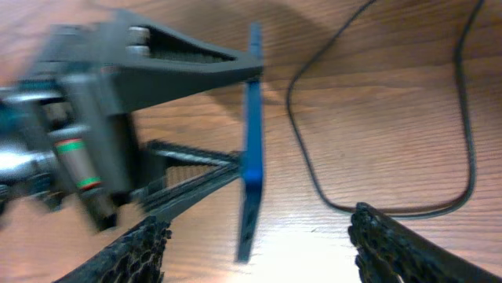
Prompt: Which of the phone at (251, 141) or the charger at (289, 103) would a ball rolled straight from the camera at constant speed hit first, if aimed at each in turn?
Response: The phone

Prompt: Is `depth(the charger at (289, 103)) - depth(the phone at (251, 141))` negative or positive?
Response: Positive

